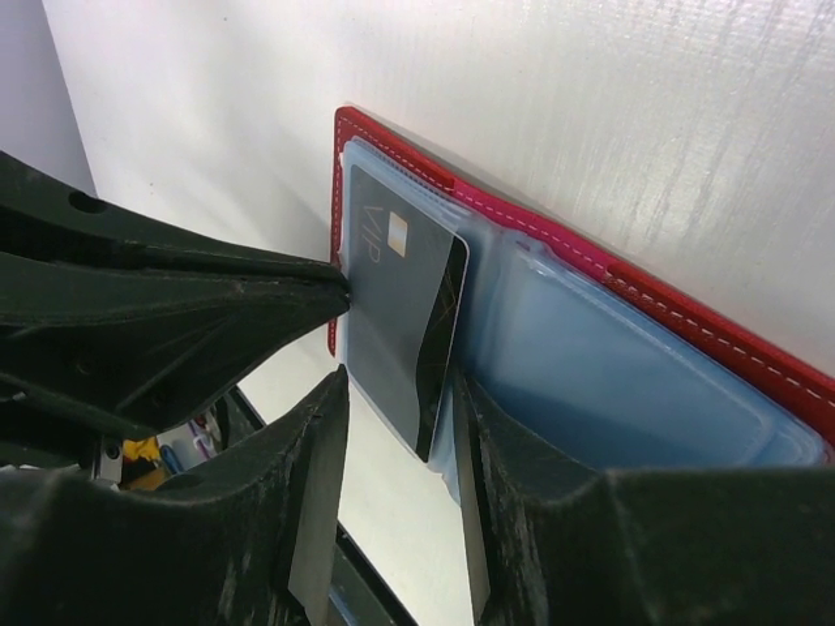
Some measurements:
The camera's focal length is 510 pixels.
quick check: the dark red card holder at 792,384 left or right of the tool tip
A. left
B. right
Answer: B
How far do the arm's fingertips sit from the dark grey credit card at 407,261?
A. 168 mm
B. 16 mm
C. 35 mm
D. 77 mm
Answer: C
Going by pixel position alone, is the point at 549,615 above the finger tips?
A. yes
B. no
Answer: B
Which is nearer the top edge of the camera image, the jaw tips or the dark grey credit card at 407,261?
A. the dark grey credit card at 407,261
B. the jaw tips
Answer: A
